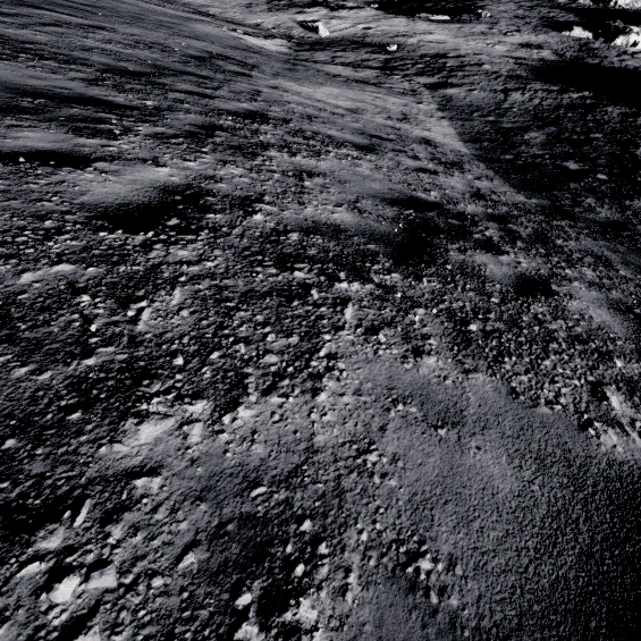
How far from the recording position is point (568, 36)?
31750mm

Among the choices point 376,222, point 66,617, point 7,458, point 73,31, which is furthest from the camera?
point 73,31

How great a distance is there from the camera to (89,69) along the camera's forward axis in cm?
542

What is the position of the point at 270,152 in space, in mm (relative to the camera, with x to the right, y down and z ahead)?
(-621, -2063, 4568)

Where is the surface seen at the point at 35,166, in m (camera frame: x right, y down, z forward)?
(-2.01, -1.08, 2.57)

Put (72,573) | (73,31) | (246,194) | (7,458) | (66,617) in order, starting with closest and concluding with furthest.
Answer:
(66,617)
(72,573)
(7,458)
(246,194)
(73,31)

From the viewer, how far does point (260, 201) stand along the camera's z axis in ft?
10.6

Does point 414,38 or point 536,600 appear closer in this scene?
point 536,600

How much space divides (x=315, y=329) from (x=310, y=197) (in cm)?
221

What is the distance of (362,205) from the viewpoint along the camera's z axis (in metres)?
4.04

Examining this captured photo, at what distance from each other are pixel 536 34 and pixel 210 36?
3090 cm

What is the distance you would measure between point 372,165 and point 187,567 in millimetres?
5880

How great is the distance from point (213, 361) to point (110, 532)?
729mm

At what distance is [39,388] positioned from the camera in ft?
4.02

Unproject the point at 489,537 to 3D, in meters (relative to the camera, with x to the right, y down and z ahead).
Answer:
(0.58, 0.75, 1.23)

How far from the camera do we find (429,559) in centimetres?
111

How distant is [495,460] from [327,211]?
2.70 m

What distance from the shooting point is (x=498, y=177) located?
29.4 ft

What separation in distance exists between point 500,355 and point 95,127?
160 inches

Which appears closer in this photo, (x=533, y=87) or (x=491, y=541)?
(x=491, y=541)

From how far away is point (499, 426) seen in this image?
1.70 metres

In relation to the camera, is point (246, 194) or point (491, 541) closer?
point (491, 541)

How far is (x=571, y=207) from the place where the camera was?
7983 millimetres
